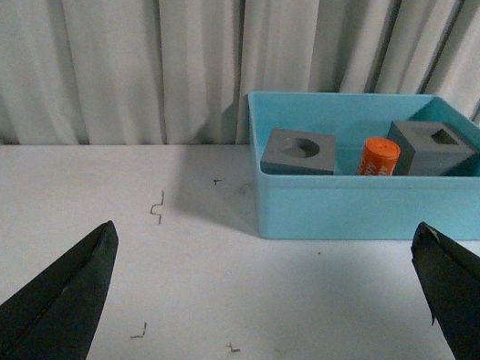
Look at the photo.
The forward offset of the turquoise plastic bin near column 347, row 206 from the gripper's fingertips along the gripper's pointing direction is 254 millimetres.
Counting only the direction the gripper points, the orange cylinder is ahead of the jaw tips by 308 millimetres.
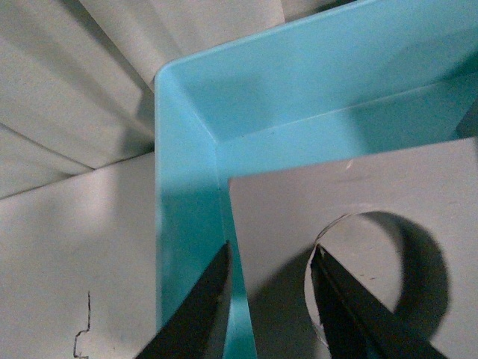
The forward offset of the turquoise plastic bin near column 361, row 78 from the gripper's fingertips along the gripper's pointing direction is 165 millimetres.
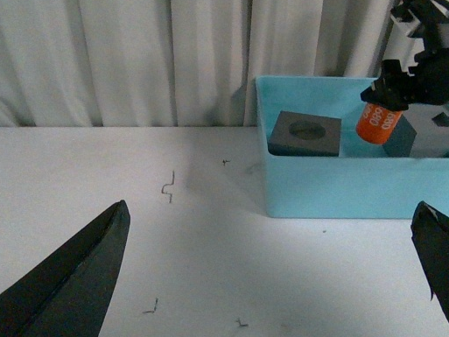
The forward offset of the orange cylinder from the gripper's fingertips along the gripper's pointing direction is 294 millimetres.
